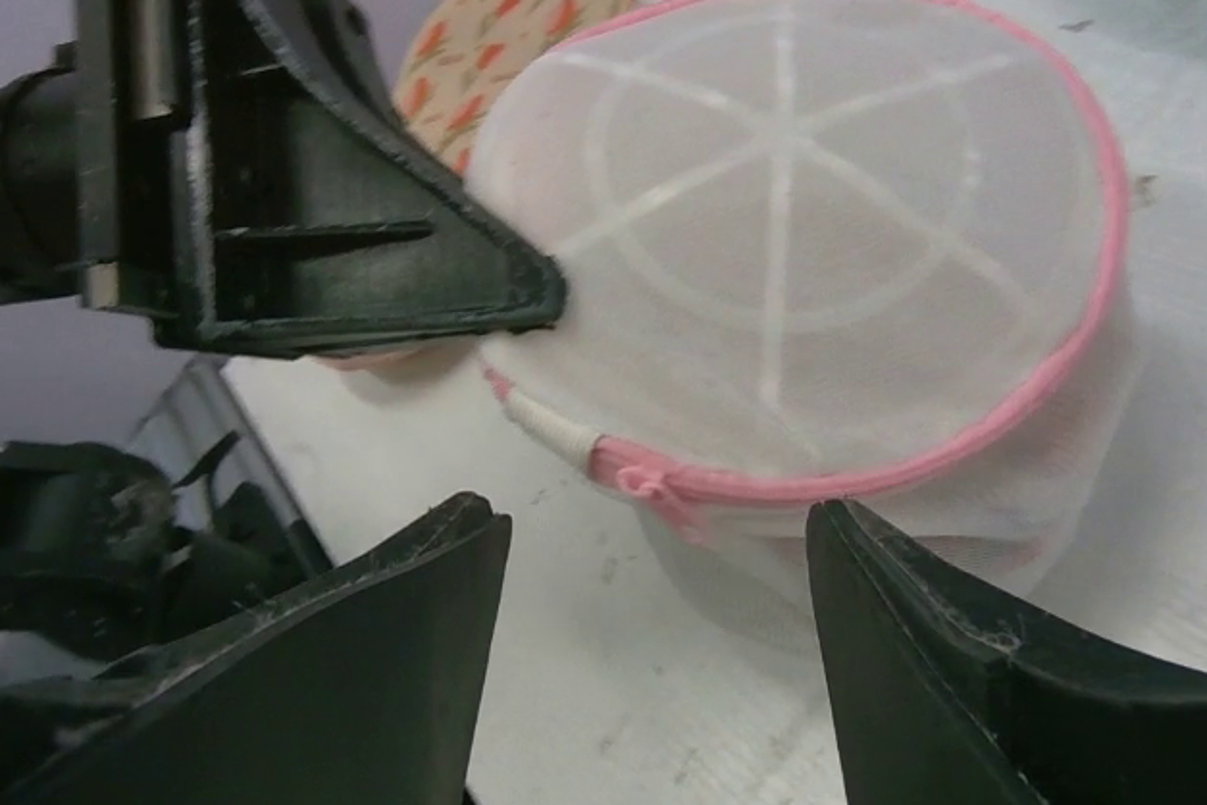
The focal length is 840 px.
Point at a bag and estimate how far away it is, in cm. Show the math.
Pixel: (822, 201)
Opposite edges: (564, 315), (1123, 279)
Size in the image = sqrt((1123 - 564)**2 + (315 - 279)**2) = 560 px
Physical size ~ 12.4 cm
Depth = focal length * physical size / size in the image = 840 * 12.4 / 560 = 18.6 cm
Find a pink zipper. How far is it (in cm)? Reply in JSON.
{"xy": [1052, 374], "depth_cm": 17.6}
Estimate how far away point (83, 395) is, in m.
0.64
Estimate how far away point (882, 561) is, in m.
0.11
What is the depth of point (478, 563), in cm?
13.2
